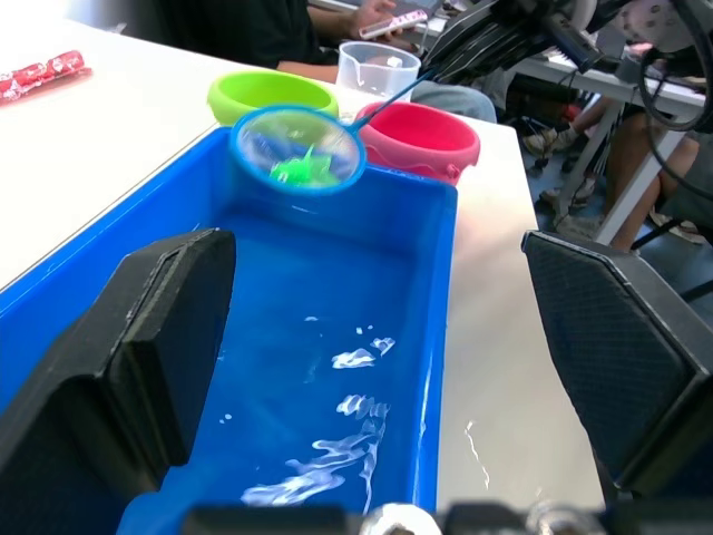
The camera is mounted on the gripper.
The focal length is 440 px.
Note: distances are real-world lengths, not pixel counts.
[request] What's the distance between pixel (609, 421) and pixel (116, 245)?
[reply] 9.5 in.
[request] how far is pixel (633, 219) from pixel (447, 39) in real life
[reply] 50.6 in.
[request] What's the camera's distance to pixel (642, 445)?
[reply] 2.5 in.
